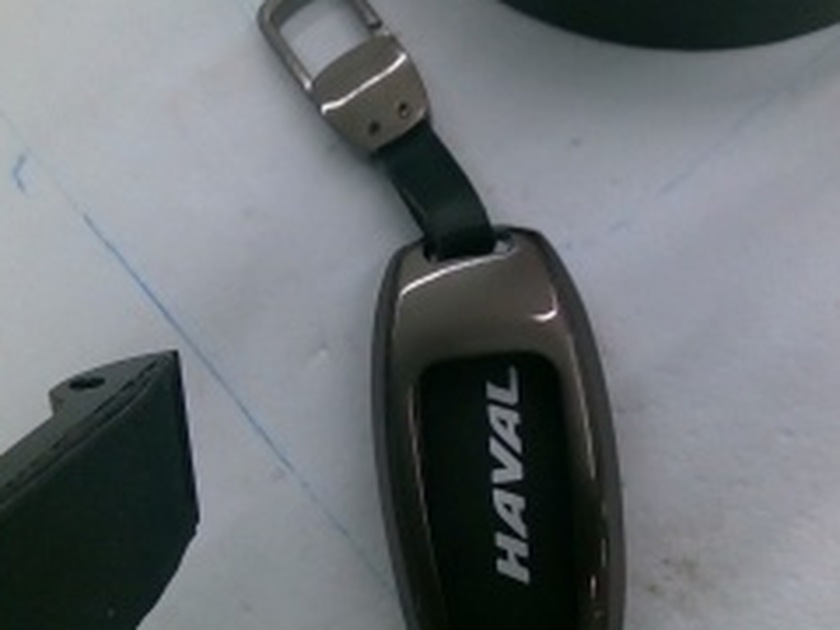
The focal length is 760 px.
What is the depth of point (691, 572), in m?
0.143
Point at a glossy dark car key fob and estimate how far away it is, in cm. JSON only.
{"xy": [495, 442], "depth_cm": 13.2}
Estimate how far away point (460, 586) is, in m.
0.130
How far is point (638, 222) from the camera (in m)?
0.150
